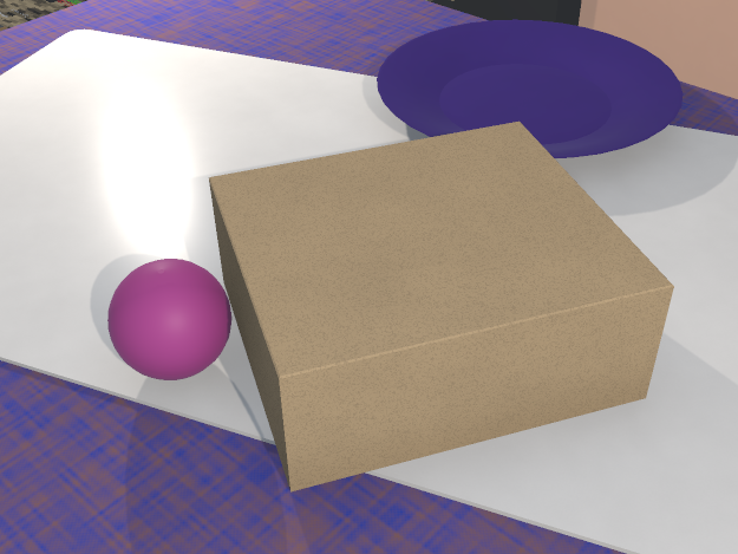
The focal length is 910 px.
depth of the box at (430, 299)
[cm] 43.8
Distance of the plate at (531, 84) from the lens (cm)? 77.4
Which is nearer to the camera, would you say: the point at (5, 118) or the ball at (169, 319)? ball at (169, 319)
